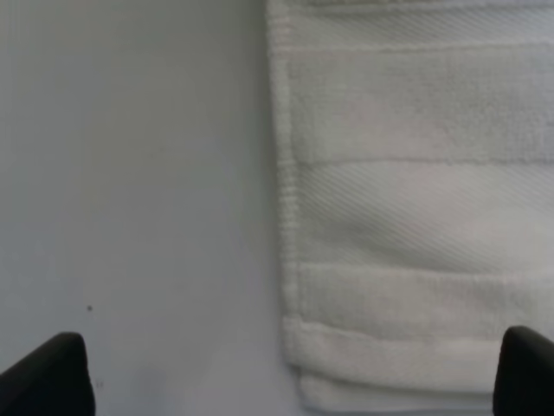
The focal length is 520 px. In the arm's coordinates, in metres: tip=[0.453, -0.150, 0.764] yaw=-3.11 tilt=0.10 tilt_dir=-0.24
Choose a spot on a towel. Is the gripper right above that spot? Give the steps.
Towel: pixel (414, 104)
Going straight down, the gripper lands at: (302, 271)
Error right in the picture ~ 0.029 m
Error up in the picture ~ 0.048 m
Picture right, in the arm's axes = (cos(yaw), sin(yaw)) = (cos(-3.11), sin(-3.11)) = (-1.000, -0.032)
Picture up, in the arm's axes = (-sin(yaw), cos(yaw)) = (0.032, -1.000)
Move = error right * picture right + error up * picture up = 0.029 * (-1.000, -0.032) + 0.048 * (0.032, -1.000) = (-0.027, -0.049) m
New position = tip + move = (0.453, -0.150) + (-0.027, -0.049) = (0.426, -0.199) m
Distance to move = sqrt((-0.027)**2 + (-0.049)**2) = 0.056 m
Lined up (within 0.02 m)? 0.056 >= 0.02, so no
